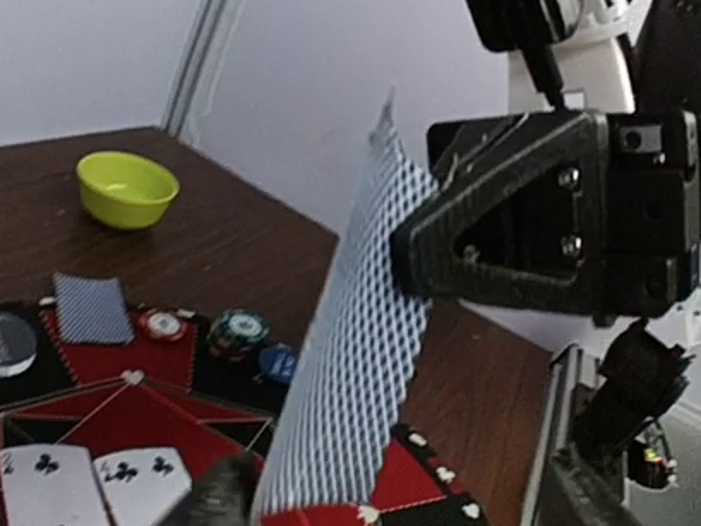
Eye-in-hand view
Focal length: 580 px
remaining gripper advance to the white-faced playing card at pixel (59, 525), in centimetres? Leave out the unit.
8.3
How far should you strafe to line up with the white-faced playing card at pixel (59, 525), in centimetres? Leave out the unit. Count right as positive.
-19.1
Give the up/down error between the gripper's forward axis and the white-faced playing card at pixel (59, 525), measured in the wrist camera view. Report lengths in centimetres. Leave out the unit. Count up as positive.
-19.0
